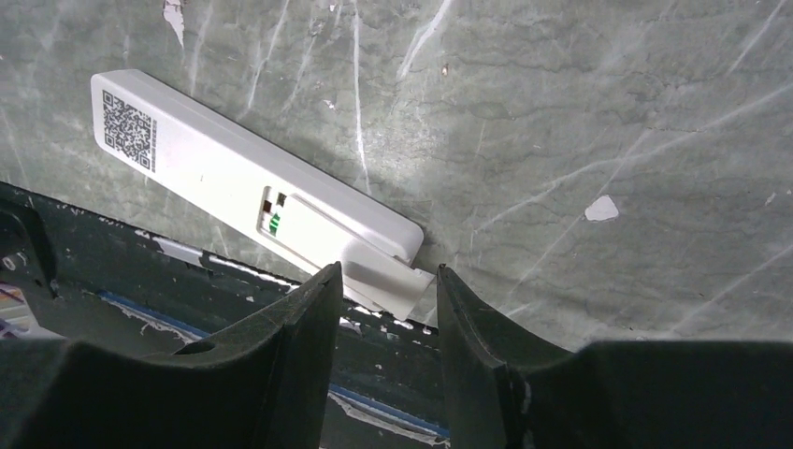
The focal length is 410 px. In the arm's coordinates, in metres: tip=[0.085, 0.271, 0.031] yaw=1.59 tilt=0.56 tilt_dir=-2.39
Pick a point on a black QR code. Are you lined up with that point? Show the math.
Black QR code: at (130, 126)
Where the gripper would land: (388, 273)
Gap right in the image ≈ -0.113 m
Gap up in the image ≈ 0.045 m
Image right, in the arm's axes = (cos(yaw), sin(yaw)) = (cos(1.59), sin(1.59)) = (-0.019, 1.000)
Image up, in the arm's axes = (-sin(yaw), cos(yaw)) = (-1.000, -0.019)
Move = gap right × image right + gap up × image up = -0.113 × (-0.019, 1.000) + 0.045 × (-1.000, -0.019) = (-0.043, -0.114) m
Target = tip + move = (0.085, 0.271) + (-0.043, -0.114) = (0.042, 0.157) m
Distance to move = √((-0.043)² + (-0.114)²) = 0.122 m
Lined up (within 0.02 m)? 0.122 ≥ 0.02, so no
